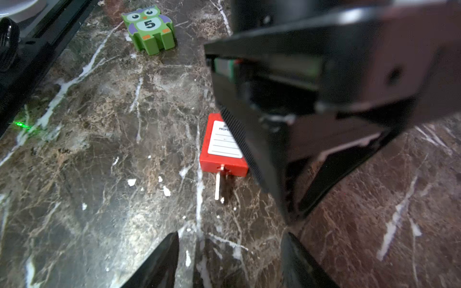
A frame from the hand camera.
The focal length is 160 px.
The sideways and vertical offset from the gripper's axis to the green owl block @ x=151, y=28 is 4 inches to the left and 5 inches up.
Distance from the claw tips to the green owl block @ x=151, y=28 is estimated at 9 inches.
